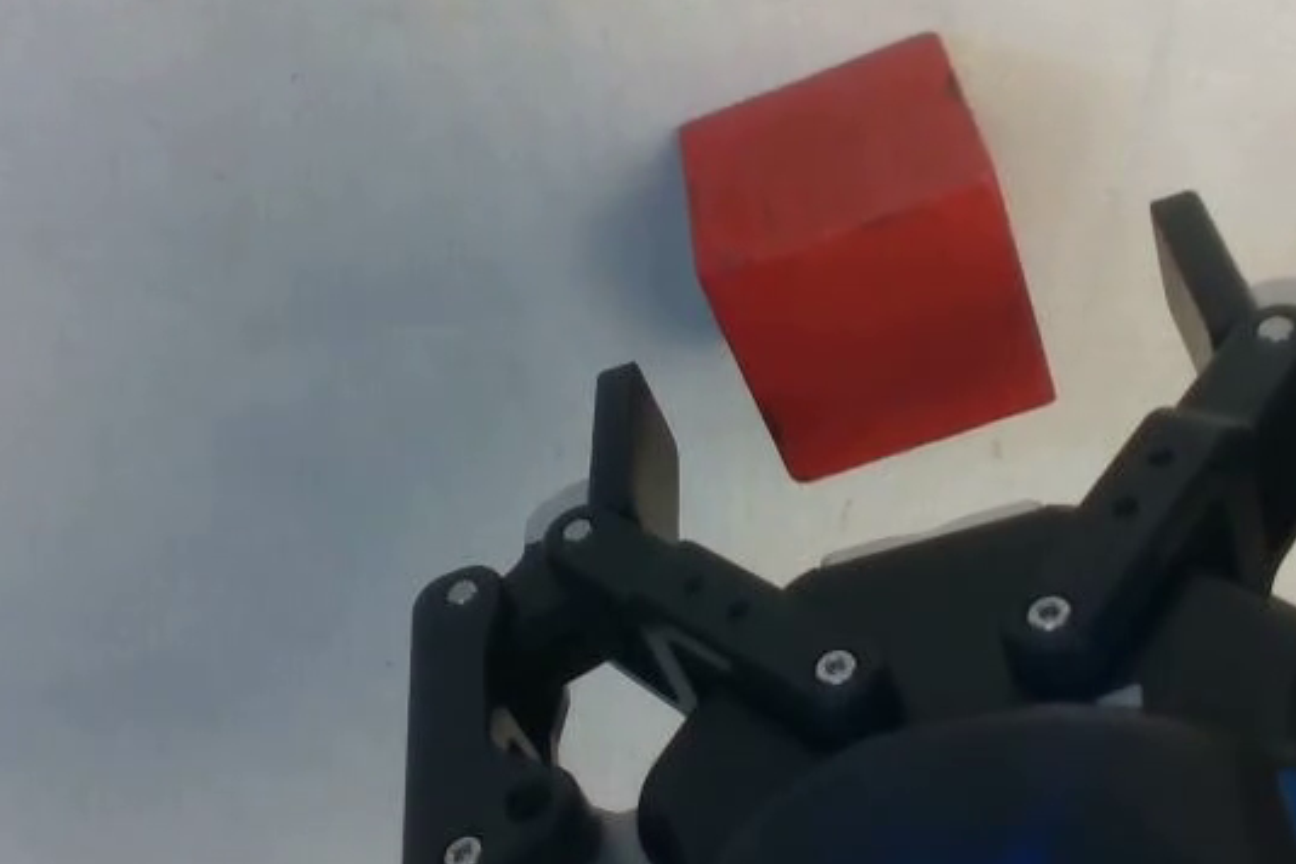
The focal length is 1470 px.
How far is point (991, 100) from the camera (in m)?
0.272
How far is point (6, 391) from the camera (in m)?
0.297
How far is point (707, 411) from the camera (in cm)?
31.5
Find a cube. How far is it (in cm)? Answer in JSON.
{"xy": [862, 253], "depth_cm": 23.1}
